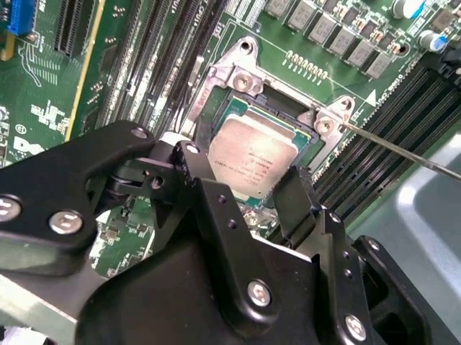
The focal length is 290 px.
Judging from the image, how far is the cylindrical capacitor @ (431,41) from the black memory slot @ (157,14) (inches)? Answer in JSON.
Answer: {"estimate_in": 4.5}
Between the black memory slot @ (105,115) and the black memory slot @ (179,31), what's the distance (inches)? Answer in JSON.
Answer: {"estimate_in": 2.1}
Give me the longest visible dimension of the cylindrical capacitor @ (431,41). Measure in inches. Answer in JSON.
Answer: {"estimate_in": 0.4}
